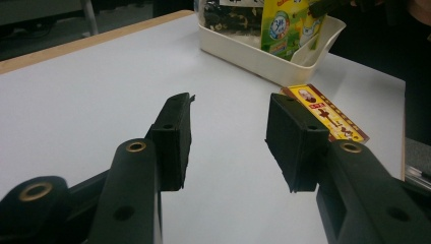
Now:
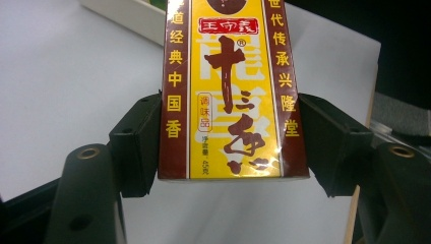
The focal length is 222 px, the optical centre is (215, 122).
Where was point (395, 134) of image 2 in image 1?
[425, 176]
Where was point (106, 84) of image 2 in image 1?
[232, 95]
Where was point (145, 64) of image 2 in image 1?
[251, 86]
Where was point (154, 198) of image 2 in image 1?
hidden
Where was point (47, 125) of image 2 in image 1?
[208, 113]
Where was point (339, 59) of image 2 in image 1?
[374, 90]
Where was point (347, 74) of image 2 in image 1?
[382, 100]
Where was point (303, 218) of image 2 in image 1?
hidden
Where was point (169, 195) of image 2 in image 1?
hidden
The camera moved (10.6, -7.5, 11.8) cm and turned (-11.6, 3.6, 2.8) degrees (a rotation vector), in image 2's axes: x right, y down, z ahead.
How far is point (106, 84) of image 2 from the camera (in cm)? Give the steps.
Same point in image 1: (232, 95)
Lens distortion: small
With the camera's turn undone = (232, 95) rotated by (11.6, -3.6, -2.8) degrees = (216, 47)
Disparity in x = 216 − 106 = 110 px
Pixels from centre = 216 − 215 = 1 px
Depth = (focal length × move right − pixels from centre × move ahead) ÷ disparity = (222 × 10.6 − 1 × 11.8) ÷ 110 = (2353.2 − 11.8) ÷ 110 = 2341.4 ÷ 110 = 21.3 cm
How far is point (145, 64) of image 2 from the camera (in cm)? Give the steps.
Same point in image 1: (251, 86)
Lens distortion: small
With the camera's turn undone = (251, 86) rotated by (11.6, -3.6, -2.8) degrees = (235, 37)
Disparity in x = 235 − 145 = 90 px
Pixels from centre = 235 − 215 = 20 px
Depth = (focal length × move right − pixels from centre × move ahead) ÷ disparity = (222 × 10.6 − 20 × 11.8) ÷ 90 = (2353.2 − 236) ÷ 90 = 2117.2 ÷ 90 = 23.5 cm
